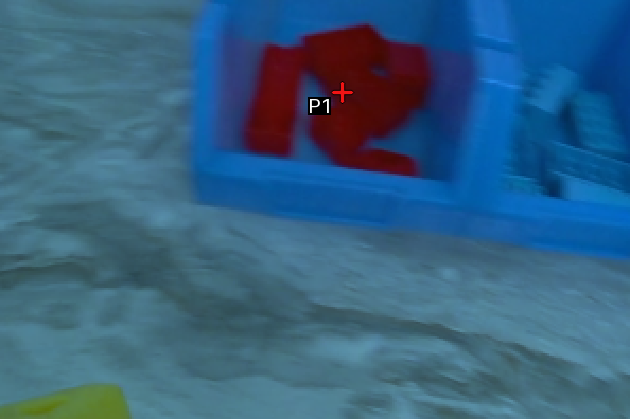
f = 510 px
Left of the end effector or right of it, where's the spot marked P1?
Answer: left
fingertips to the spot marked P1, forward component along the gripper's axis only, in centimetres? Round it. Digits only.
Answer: 30
